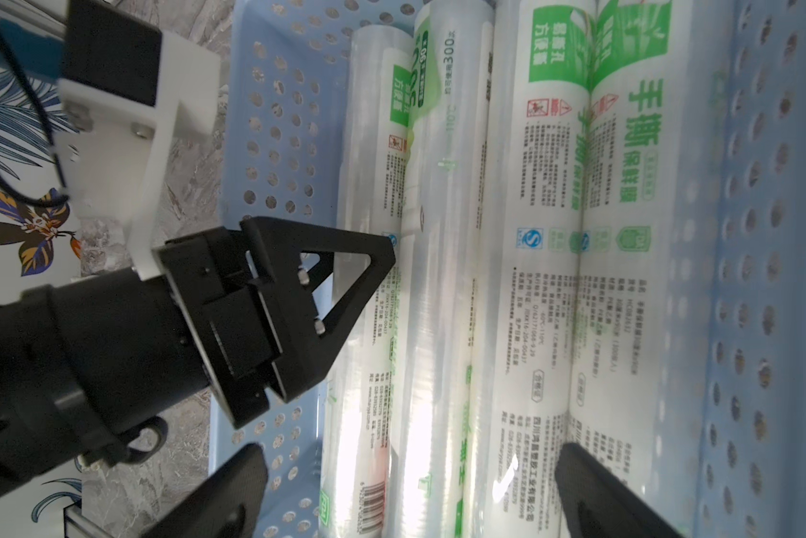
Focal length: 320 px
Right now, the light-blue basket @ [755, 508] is 9.9 centimeters from the gripper tips.
